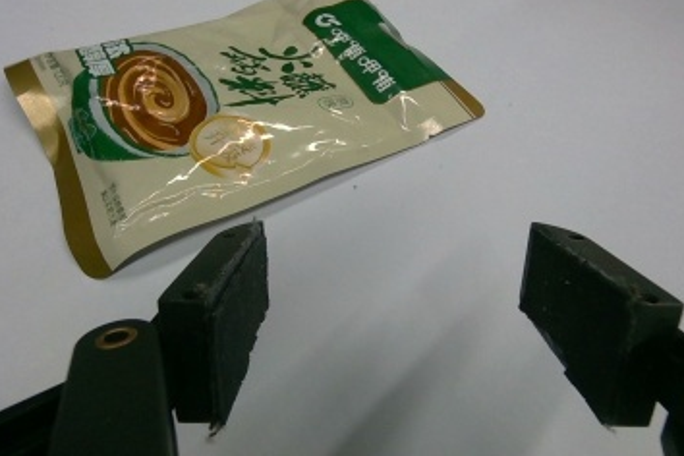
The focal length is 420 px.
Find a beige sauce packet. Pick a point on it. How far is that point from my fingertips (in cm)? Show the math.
Where the fingertips would meet: pixel (395, 252), depth ≈ 11.4 cm
Beige sauce packet: pixel (230, 109), depth ≈ 16.9 cm
Forward = object depth - fingertip depth = 16.9 - 11.4 = 5.5 cm
Right of the fingertips ≈ -6.2 cm
Down from the fingertips ≈ -5.4 cm
Total distance = √(forward² + right² + down²) = √(5.5² + (-6.2)² + (-5.4)²) = 9.9 cm
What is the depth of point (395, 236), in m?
0.16
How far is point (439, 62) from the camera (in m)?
0.22
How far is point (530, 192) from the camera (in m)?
0.18
